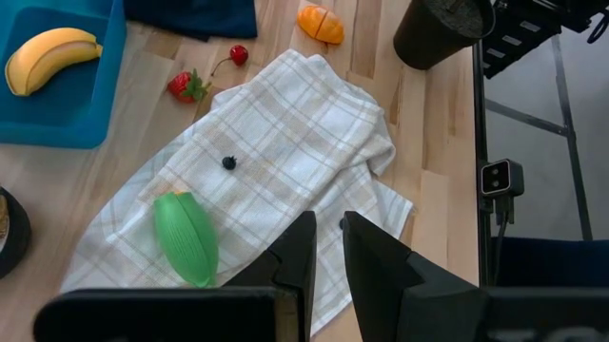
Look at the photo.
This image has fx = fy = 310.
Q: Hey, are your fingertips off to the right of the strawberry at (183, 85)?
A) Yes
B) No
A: A) Yes
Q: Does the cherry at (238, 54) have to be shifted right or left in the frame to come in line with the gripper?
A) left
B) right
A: B) right
